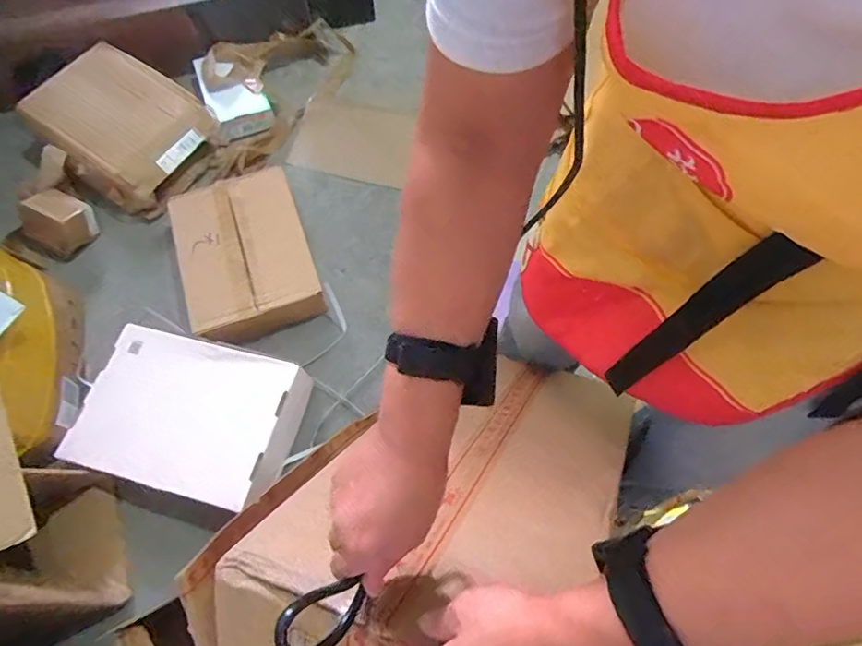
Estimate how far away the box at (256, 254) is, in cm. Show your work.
Opposite edges: (217, 182), (265, 335)
Real span ≈ 35.2 cm
Span in the image = √((265 - 217)² + (335 - 182)²) = 160 px
Focal length ≈ 530 px
Distance = focal length × real span / span in the image = 530 × 35.2 / 160 = 116.6 cm
